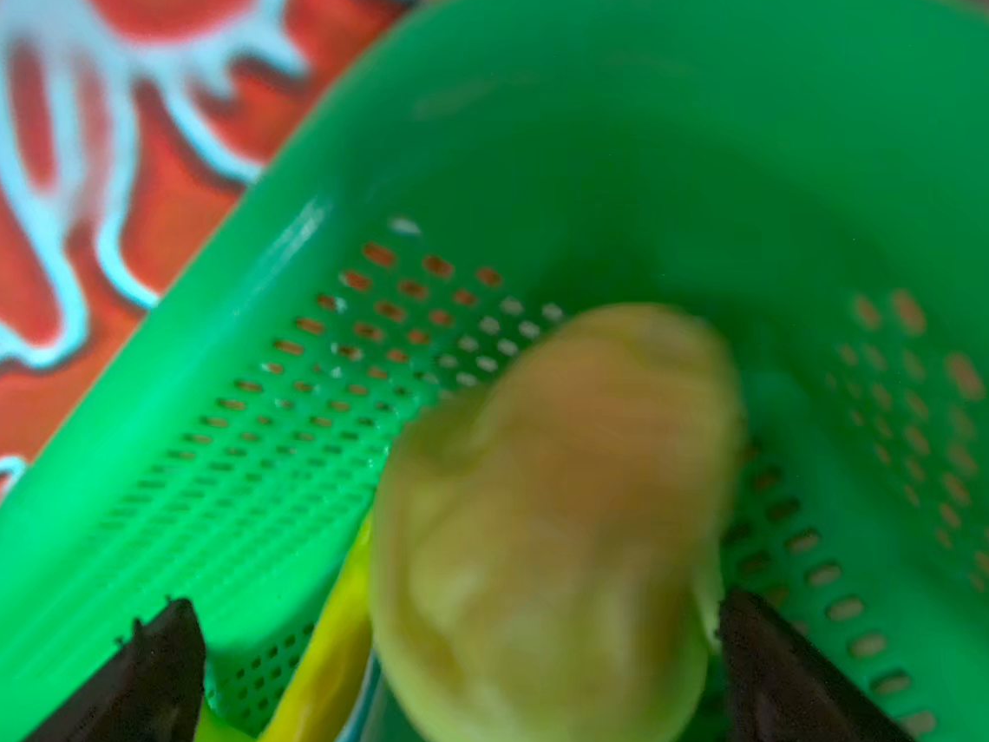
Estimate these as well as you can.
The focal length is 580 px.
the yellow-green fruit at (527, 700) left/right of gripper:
Right.
